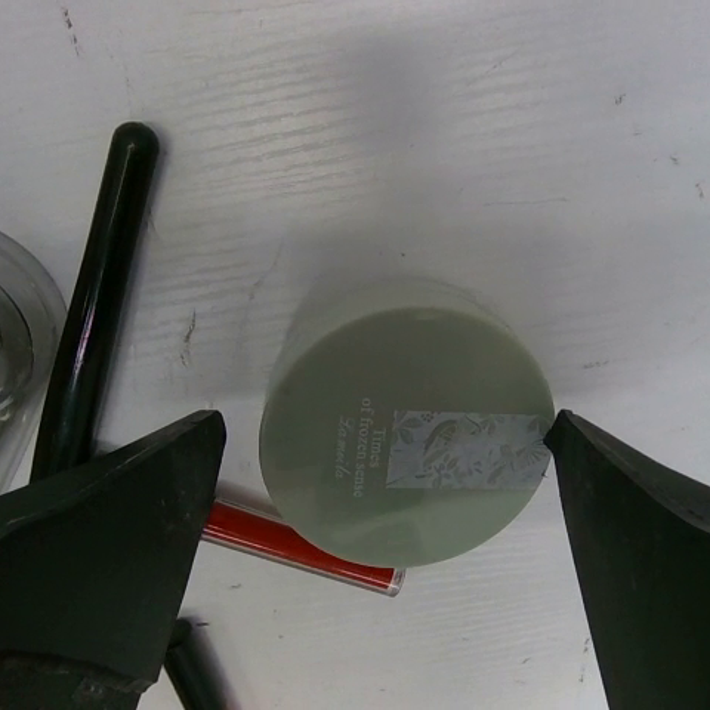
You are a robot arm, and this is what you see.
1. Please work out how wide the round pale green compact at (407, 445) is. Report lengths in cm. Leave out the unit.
7
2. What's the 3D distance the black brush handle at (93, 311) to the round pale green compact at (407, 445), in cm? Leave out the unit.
9
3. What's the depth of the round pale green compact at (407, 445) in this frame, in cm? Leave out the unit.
15
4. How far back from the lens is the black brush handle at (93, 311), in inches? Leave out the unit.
6
